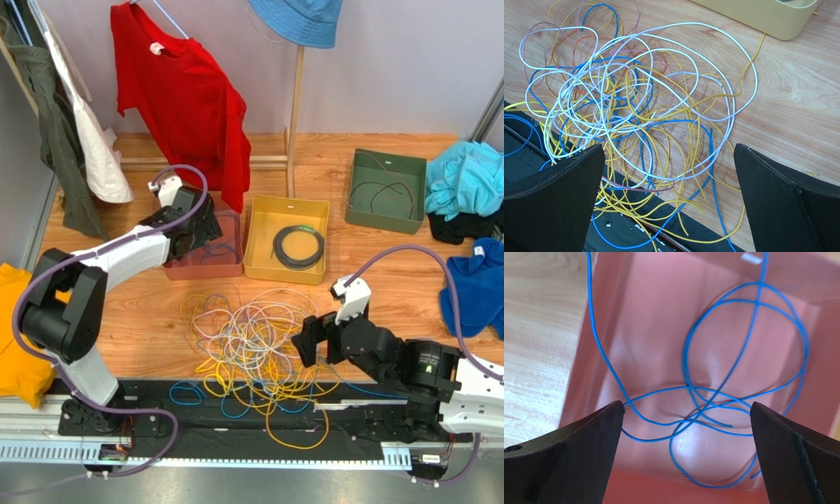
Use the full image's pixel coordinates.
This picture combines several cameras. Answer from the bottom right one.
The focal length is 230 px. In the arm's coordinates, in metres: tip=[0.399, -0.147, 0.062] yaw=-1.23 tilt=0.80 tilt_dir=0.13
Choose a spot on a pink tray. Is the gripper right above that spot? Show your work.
Pink tray: at (592, 346)
Going straight down, the gripper lands at: (675, 396)
Offset right in the image ≈ -0.061 m
Offset up in the image ≈ 0.041 m
Image right, in the arm's axes = (cos(yaw), sin(yaw)) = (cos(-1.23), sin(-1.23)) = (0.334, -0.942)
Image up, in the arm's axes = (-sin(yaw), cos(yaw)) = (0.942, 0.334)
Move = offset right × image right + offset up × image up = -0.061 × (0.334, -0.942) + 0.041 × (0.942, 0.334) = (0.018, 0.071) m
Target = tip + move = (0.399, -0.147) + (0.018, 0.071) = (0.417, -0.076) m
Distance to move = √(0.018² + 0.071²) = 0.073 m
Lined up (within 0.02 m)? 0.073 ≥ 0.02, so no
